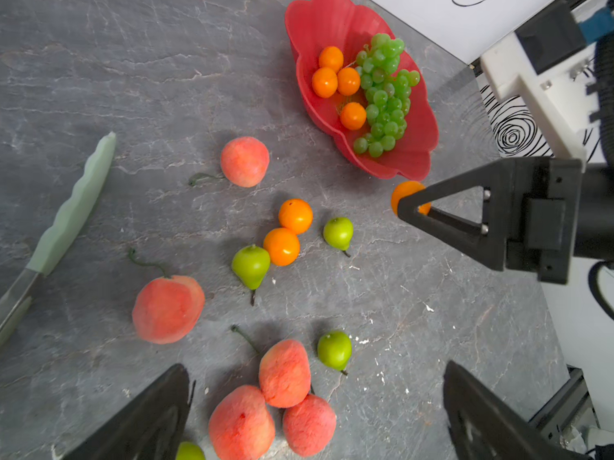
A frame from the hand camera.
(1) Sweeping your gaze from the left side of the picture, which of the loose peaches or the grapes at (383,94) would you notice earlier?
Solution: the loose peaches
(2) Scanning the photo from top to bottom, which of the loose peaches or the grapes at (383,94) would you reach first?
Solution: the grapes
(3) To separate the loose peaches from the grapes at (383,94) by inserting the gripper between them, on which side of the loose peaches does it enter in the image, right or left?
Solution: right
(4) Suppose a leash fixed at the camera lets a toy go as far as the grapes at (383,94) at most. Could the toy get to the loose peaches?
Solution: yes
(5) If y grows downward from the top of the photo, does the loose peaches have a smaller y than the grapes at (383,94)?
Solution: no
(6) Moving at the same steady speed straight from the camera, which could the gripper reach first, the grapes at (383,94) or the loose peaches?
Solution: the loose peaches
